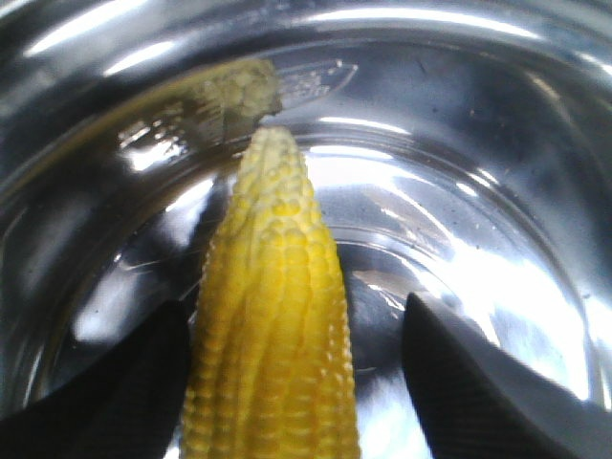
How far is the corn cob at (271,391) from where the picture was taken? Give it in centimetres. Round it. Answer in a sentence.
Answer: The distance from the camera to the corn cob at (271,391) is 10 cm.
